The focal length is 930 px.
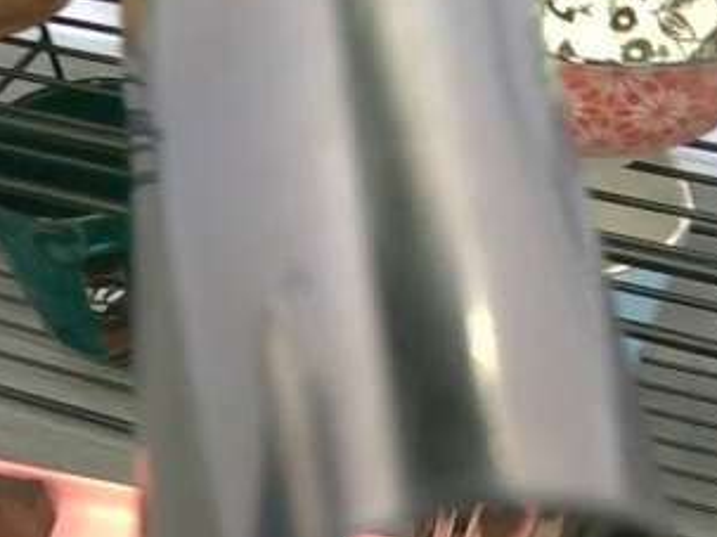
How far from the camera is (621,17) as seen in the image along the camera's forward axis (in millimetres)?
308

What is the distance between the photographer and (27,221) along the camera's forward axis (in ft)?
1.133

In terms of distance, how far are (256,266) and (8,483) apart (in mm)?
304

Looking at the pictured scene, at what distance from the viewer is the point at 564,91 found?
0.229m

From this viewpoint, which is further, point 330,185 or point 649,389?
point 649,389

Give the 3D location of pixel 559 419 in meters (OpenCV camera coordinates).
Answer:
(0.017, 0.013, 0.075)

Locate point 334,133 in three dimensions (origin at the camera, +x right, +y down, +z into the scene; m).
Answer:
(-0.002, -0.012, 0.087)

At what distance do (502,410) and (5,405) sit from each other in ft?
1.232

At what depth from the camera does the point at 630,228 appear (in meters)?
0.277

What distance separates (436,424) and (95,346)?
1.119 feet

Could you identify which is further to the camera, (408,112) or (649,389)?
(649,389)

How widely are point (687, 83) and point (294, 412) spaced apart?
6.99 inches

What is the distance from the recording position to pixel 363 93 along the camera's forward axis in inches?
3.50

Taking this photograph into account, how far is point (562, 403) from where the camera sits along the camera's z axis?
76mm

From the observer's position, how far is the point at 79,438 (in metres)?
0.392

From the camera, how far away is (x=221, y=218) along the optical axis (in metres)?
0.088

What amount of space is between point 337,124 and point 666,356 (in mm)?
349

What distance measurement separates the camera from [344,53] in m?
0.091

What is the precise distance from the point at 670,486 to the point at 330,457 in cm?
31.6

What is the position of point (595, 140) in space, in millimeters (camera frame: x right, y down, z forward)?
(62, -33, 244)
